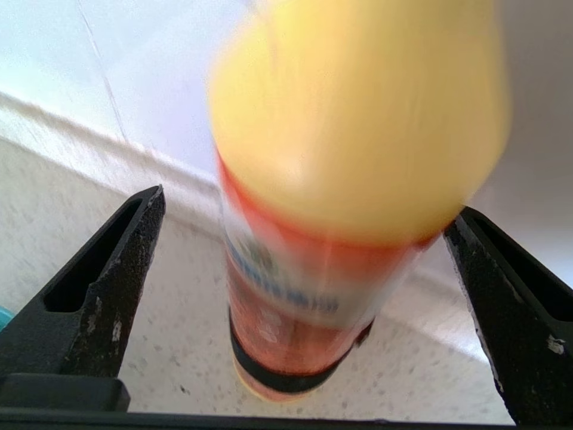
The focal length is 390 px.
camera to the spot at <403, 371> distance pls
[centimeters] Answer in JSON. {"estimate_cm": 24.7}
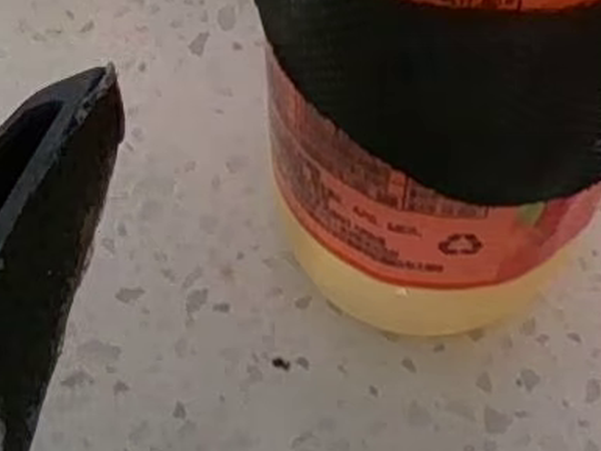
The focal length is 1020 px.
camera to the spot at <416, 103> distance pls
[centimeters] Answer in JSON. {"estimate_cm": 11.6}
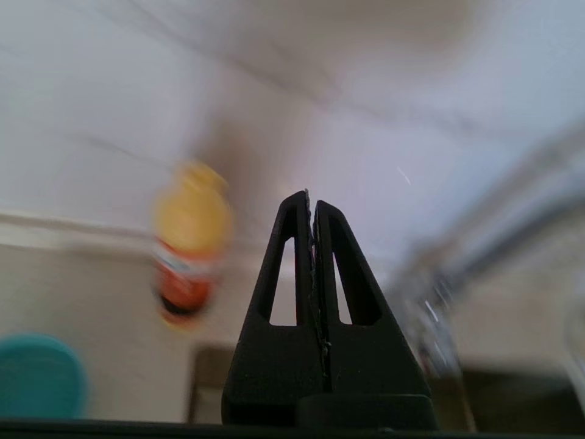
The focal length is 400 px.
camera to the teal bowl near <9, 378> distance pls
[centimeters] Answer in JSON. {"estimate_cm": 31.3}
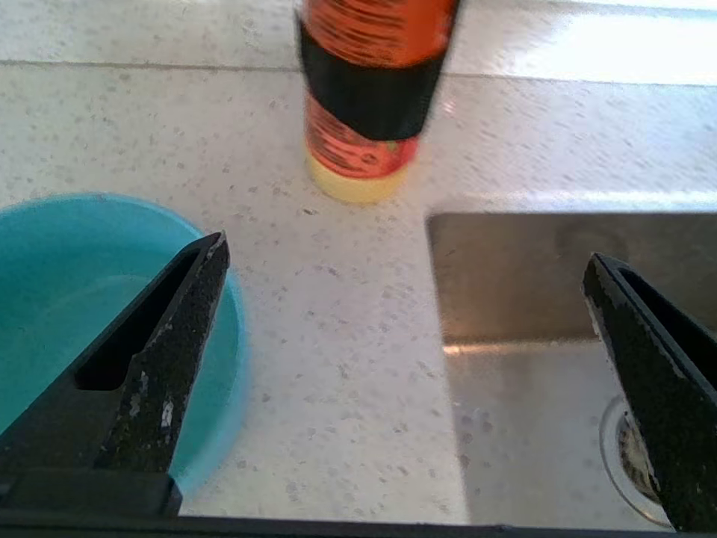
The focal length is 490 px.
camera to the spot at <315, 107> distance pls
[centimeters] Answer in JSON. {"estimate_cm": 20.2}
